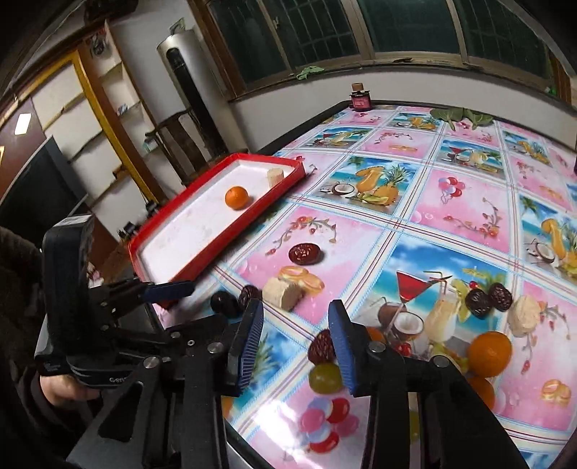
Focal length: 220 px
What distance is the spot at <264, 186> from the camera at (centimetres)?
That's 37 cm.
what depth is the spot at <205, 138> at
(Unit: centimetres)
The camera is 164 cm from the spot at <205, 138>.
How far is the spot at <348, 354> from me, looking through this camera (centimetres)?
Looks like 8 cm.
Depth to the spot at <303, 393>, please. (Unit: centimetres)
Its depth is about 14 cm.
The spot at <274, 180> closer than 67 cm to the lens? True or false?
true
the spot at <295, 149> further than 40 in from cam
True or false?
false
